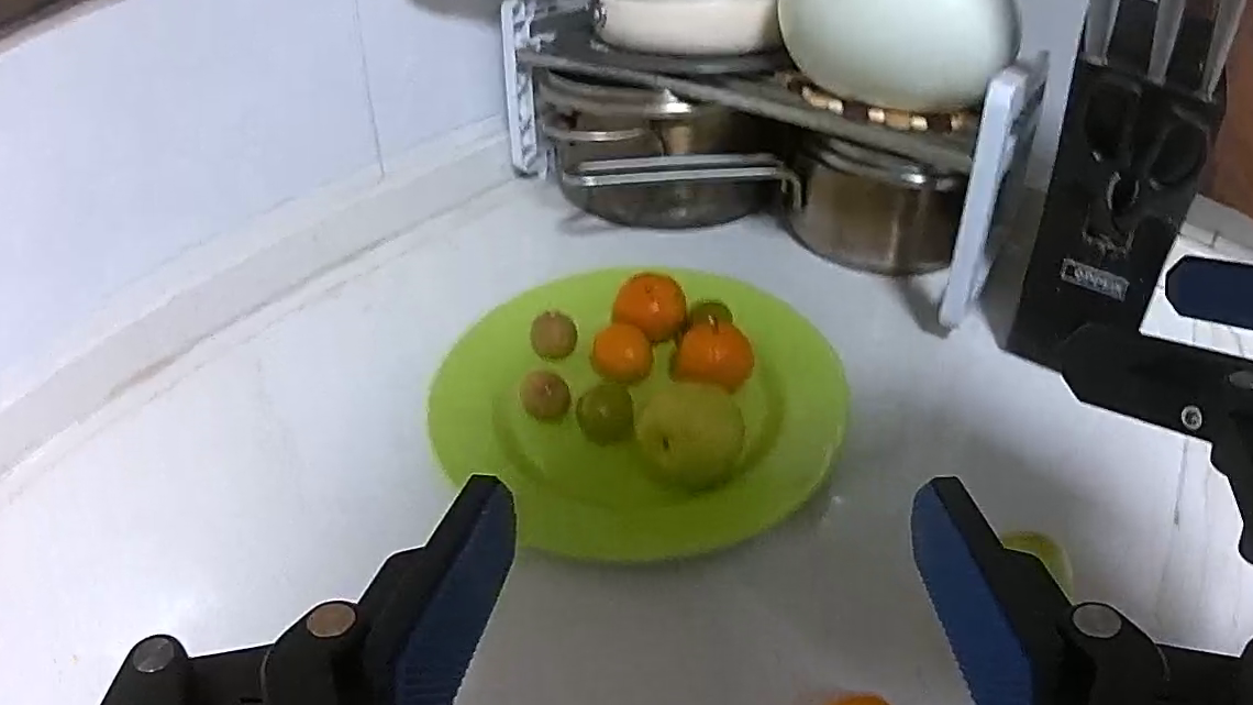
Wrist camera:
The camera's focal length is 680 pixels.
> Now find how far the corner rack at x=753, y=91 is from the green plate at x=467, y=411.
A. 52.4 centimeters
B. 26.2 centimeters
B
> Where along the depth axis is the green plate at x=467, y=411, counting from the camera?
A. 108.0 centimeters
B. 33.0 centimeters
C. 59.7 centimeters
B
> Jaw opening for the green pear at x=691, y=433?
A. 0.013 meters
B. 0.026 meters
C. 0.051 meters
C
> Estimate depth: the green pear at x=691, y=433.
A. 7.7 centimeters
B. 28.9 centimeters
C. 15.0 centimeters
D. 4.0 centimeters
B
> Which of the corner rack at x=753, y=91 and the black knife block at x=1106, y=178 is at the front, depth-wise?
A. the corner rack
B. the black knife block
B
